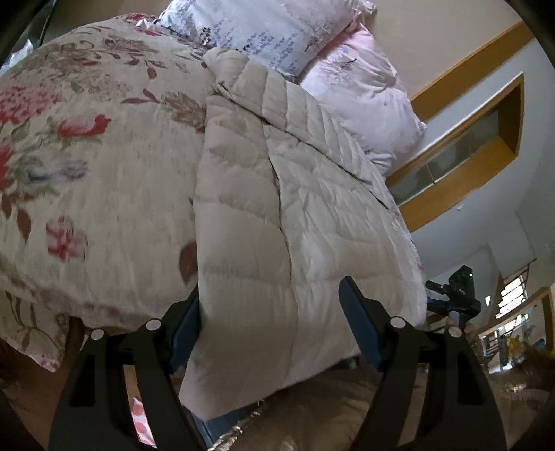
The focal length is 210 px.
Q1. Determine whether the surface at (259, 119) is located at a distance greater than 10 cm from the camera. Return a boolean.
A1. True

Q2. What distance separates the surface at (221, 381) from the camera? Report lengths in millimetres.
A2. 90 mm from the camera.

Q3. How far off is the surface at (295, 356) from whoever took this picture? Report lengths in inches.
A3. That's 5.2 in.

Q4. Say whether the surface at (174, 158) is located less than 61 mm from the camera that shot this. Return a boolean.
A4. False

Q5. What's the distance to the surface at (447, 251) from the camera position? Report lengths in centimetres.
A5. Depth: 228.5 cm.

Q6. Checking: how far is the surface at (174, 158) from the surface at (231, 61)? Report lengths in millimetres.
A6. It's about 205 mm.

